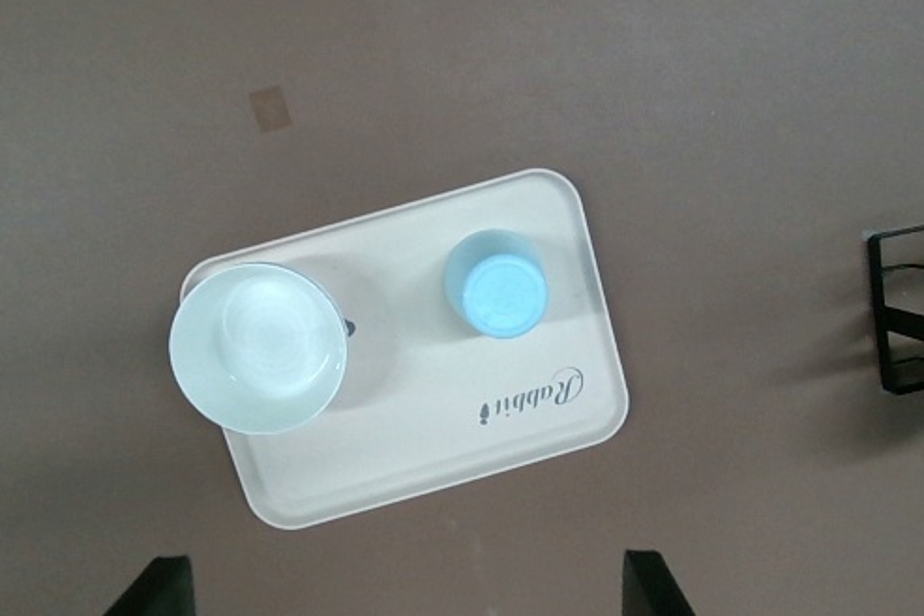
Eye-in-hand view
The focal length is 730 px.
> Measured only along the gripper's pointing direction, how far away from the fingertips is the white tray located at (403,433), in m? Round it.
0.40
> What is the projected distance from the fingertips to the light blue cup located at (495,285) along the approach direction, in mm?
307
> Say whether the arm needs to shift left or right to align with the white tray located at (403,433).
left
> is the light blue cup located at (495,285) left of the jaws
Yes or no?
No
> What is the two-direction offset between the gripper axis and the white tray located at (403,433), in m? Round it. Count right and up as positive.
-0.03, -0.08
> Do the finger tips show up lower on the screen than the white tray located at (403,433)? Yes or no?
Yes
